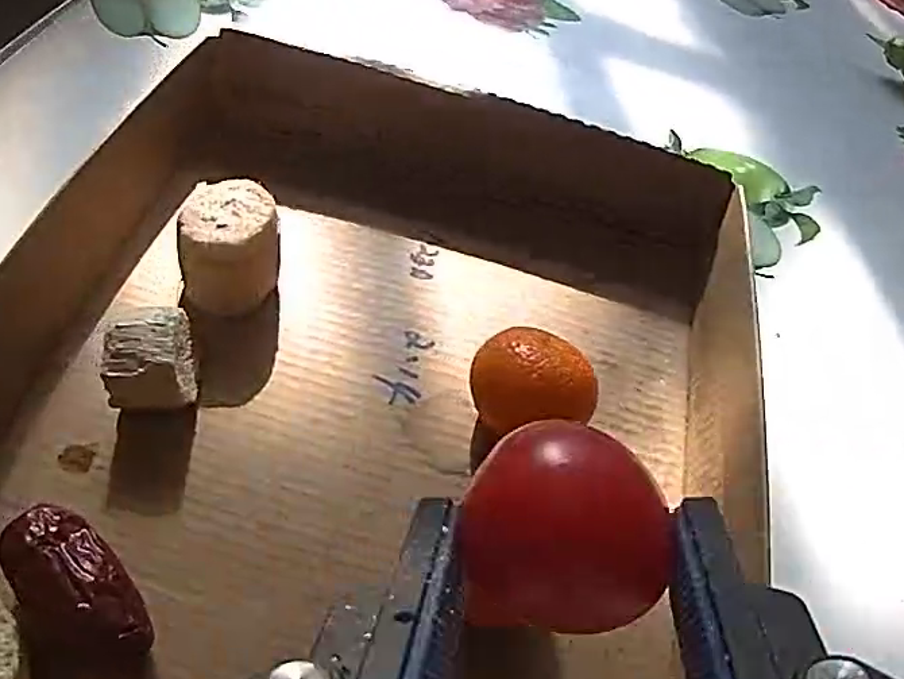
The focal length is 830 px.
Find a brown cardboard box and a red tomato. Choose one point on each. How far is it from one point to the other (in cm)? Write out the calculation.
Brown cardboard box: pixel (440, 220), depth ≈ 28.6 cm
Red tomato: pixel (568, 543), depth ≈ 10.4 cm
Difference in the image plane ≈ 7.5 cm
Depth difference = 28.6 − 10.4 = 18.2 cm
Straight-line distance = √(difference in the image plane² + depth difference²) = √(7.5² + 18.2²) = 19.7 cm
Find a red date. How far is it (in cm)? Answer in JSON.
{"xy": [73, 591], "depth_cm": 14.8}
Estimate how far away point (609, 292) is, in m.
0.29
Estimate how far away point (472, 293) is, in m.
0.27
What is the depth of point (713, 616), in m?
0.09
